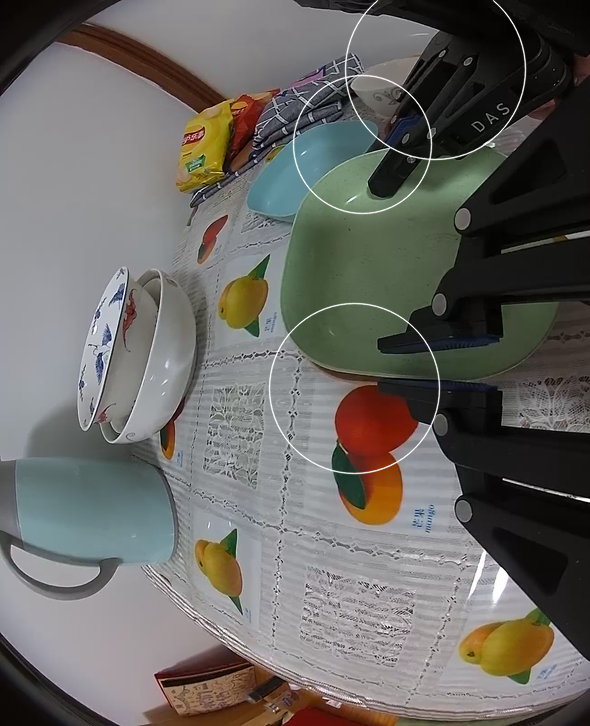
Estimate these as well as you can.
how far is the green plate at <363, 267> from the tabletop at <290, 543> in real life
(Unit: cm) 19.1 centimeters.
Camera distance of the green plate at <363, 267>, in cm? 16.6 centimeters.
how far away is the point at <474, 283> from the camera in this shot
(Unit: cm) 6.2 centimeters.
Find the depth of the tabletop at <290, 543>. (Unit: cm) 16.6 centimeters.
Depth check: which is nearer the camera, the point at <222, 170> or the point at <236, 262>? The point at <236, 262>.
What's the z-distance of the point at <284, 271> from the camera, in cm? 16.5 centimeters.
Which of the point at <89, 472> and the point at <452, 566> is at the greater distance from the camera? The point at <89, 472>.
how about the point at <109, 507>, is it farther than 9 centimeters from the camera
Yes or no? Yes.
